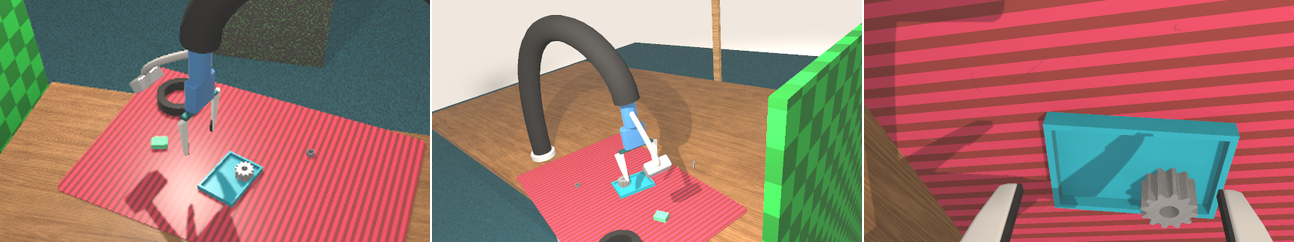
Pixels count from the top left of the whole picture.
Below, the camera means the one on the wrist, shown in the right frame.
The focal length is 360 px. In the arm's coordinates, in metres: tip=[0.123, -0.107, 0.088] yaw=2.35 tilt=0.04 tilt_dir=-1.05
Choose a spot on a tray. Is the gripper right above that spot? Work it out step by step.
Tray: pixel (1129, 158)
Spot straight below the gripper: (1128, 78)
Offset right in the picture ≈ 0.003 m
Offset up in the picture ≈ -0.062 m
Picture right, in the arm's axes = (cos(yaw), sin(yaw)) = (cos(2.35), sin(2.35)) = (-0.703, 0.711)
Picture up, in the arm's axes = (-sin(yaw), cos(yaw)) = (-0.711, -0.703)
Move = offset right × picture right + offset up × picture up = 0.003 × (-0.703, 0.711) + (-0.062) × (-0.711, -0.703) = (0.042, 0.046) m
New position = tip + move = (0.123, -0.107) + (0.042, 0.046) = (0.165, -0.061) m
Distance to move = √(0.042² + 0.046²) = 0.062 m
Lined up (within 0.02 m)? 0.062 ≥ 0.02, so no
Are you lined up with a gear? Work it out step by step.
Gear: pixel (1168, 194)
Spot straight below the gripper: (1128, 78)
Offset right in the picture ≈ 0.028 m
Offset up in the picture ≈ -0.071 m
Picture right, in the arm's axes = (cos(yaw), sin(yaw)) = (cos(2.35), sin(2.35)) = (-0.703, 0.711)
Picture up, in the arm's axes = (-sin(yaw), cos(yaw)) = (-0.711, -0.703)
Move = offset right × picture right + offset up × picture up = 0.028 × (-0.703, 0.711) + (-0.071) × (-0.711, -0.703) = (0.031, 0.070) m
New position = tip + move = (0.123, -0.107) + (0.031, 0.070) = (0.154, -0.037) m
Distance to move = √(0.031² + 0.070²) = 0.077 m
Lined up (within 0.02 m)? 0.077 ≥ 0.02, so no
